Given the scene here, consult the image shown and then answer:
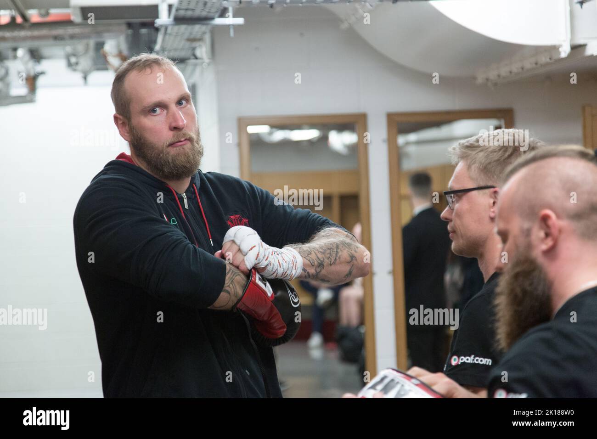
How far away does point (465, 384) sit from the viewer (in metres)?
1.31

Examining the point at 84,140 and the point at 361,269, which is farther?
the point at 84,140

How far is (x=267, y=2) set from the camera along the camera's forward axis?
3.28m

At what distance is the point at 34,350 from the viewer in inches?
177

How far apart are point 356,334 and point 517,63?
2437 mm

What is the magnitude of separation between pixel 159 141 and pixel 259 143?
720 cm

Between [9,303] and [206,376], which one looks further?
[9,303]

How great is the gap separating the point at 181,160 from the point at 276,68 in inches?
120

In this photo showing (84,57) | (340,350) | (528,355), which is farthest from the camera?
(340,350)

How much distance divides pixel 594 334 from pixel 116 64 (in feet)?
12.6

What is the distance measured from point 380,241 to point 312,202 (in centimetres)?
256

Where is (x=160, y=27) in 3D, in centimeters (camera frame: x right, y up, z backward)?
(-81, 113, -366)

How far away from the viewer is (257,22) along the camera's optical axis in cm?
445

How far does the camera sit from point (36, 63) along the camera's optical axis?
4398 millimetres

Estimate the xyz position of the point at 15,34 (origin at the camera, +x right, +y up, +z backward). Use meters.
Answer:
(-1.74, 1.14, -3.83)

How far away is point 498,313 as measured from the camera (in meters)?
1.22

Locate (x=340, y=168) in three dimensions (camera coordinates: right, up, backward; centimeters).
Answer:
(60, 71, -877)

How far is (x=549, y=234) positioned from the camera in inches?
40.3

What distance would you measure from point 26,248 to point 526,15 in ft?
12.1

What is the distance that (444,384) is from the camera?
1122mm

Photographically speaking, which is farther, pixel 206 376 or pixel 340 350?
pixel 340 350

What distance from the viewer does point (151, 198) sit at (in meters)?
1.52

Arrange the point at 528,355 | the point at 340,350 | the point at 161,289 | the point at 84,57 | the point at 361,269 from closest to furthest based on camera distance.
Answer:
the point at 528,355 < the point at 161,289 < the point at 361,269 < the point at 84,57 < the point at 340,350
